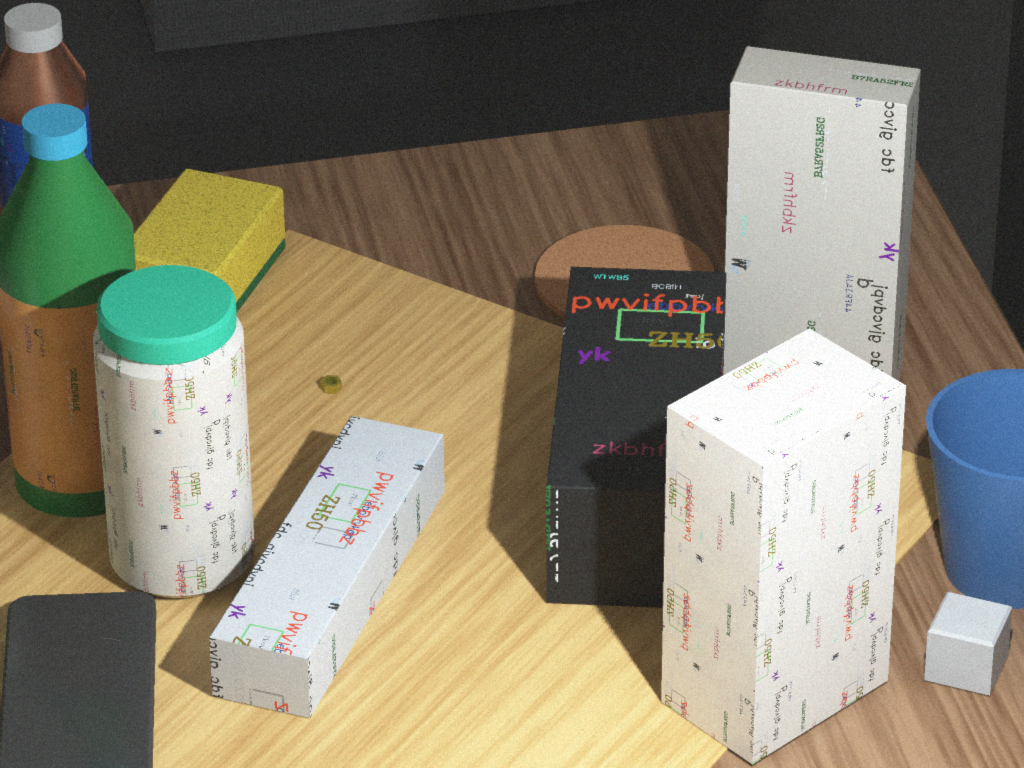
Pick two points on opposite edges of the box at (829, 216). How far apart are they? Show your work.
Physical size ≈ 9.2 cm
Opposite edges: (727, 210), (910, 221)
Size in pixels = √((910 - 727)² + (221 - 210)²) = 183 px
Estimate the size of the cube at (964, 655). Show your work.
Physical size ≈ 4.2 cm
Opposite edges: (957, 687), (977, 599)
Size in pixels = √((977 - 957)² + (687 - 599)²) = 90 px
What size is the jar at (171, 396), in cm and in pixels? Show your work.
Physical size ≈ 16.3 cm
Opposite edges: (164, 265), (182, 597)
Size in pixels = √((182 - 164)² + (597 - 265)²) = 332 px
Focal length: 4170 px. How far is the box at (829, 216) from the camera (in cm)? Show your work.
Depth = focal length × physical size / size in pixels = 4170 × 9.2 / 183 = 209.6 cm
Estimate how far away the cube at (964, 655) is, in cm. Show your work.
Depth = focal length × physical size / size in pixels = 4170 × 4.2 / 90 = 194.6 cm
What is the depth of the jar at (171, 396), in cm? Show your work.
Depth = focal length × physical size / size in pixels = 4170 × 16.3 / 332 = 204.7 cm
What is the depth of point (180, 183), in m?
2.238
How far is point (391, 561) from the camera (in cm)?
201.3
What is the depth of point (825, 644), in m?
1.905
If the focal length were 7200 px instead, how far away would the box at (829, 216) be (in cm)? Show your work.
Depth = focal length × physical size / size in pixels = 7200 × 9.2 / 183 = 362.0 cm
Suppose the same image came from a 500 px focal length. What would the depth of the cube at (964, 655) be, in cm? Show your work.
Depth = focal length × physical size / size in pixels = 500 × 4.2 / 90 = 23.3 cm
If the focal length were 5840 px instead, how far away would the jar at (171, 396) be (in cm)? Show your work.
Depth = focal length × physical size / size in pixels = 5840 × 16.3 / 332 = 286.7 cm
